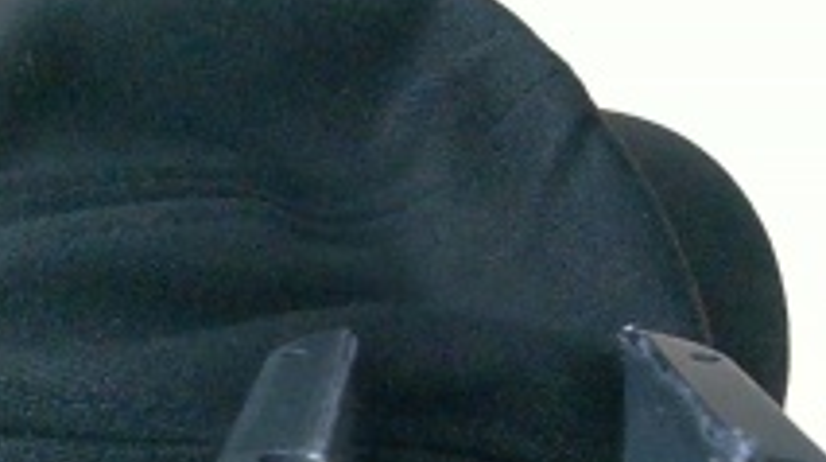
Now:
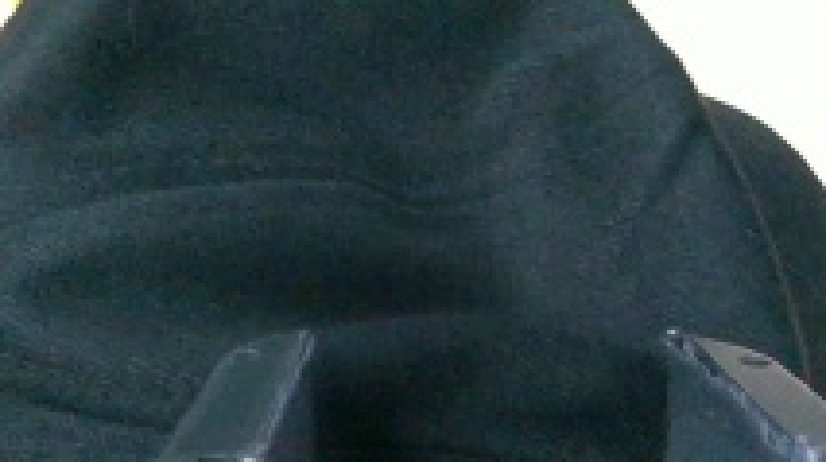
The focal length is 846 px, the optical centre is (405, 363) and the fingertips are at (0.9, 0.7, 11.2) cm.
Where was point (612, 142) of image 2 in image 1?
[510, 145]
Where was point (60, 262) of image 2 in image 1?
out of view
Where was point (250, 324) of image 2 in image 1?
[155, 335]
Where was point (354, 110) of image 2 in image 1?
[258, 136]
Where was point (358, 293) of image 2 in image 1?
[264, 303]
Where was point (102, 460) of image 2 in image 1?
out of view
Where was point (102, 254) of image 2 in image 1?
[1, 277]
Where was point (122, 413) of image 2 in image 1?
[23, 426]
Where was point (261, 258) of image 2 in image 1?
[165, 273]
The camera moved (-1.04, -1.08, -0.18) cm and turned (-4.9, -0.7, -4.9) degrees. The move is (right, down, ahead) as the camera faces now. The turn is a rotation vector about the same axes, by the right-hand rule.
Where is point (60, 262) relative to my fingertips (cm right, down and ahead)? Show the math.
In image 1: out of view, so can't triangulate
Estimated depth ≈ 11.8 cm
Right of the camera = (x − centre x) × depth / focal length = (60 − 405) × 11.8 / 846 = -4.8 cm
Down from the camera = (y − centre y) × depth / focal length = (262 − 363) × 11.8 / 846 = -1.4 cm
From the fingertips = (right, down, depth) − fingertips = (-4.8, -1.4, 11.8) − (0.9, 0.7, 11.2) = (-5.7, -2.1, 0.6) cm
Would closing now pinch that exact spot? no
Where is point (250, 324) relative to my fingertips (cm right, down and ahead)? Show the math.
In image 1: (155, 335)
Lens distortion: small
Without the rotation = (155, 335) rotated by (4.9, 0.7, 4.9) degrees = (171, 242)
Disparity in y = 242 − 324 = -82 px
Pixels from centre = 242 − 363 = -121 px
Depth = (focal length × move down − pixels from centre × move ahead) / disparity = (846 × (-1.08) − (-121) × (-0.18)) / (-82) = (-913.68 − 21.78) / (-82) = -935.46 / (-82) = 11.4 cm
Right of the camera = (x − centre x) × depth / focal length = (250 − 405) × 11.4 / 846 = -2.1 cm
Down from the camera = (y − centre y) × depth / focal length = (324 − 363) × 11.4 / 846 = -0.5 cm
From the fingertips = (right, down, depth) − fingertips = (-2.1, -0.5, 11.4) − (0.9, 0.7, 11.2) = (-3.0, -1.2, 0.2) cm
Would closing now pinch that exact spot? maybe
